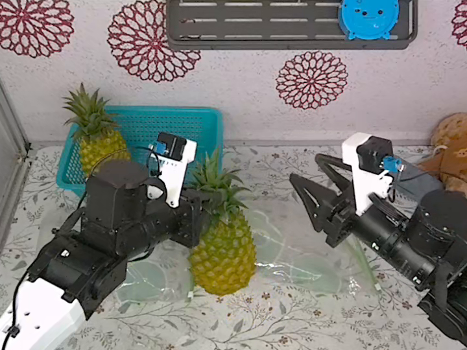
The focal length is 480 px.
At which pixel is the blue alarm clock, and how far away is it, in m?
(370, 6), 0.902 m
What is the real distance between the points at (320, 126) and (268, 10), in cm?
40.0
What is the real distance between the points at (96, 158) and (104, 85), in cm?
19.8
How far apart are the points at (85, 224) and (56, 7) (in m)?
0.641
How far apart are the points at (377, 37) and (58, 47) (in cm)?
67.5
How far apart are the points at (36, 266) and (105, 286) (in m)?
0.074
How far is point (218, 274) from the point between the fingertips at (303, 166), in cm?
23.6
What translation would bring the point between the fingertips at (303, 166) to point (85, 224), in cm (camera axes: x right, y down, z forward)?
-26.1, 7.1, -9.1
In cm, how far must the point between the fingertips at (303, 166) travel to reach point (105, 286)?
29.3
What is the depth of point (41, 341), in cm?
46.9
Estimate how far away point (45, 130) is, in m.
1.238
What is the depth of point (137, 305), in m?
0.957
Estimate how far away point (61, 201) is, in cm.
112.3
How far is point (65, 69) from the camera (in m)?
1.108
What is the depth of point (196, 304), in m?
0.958
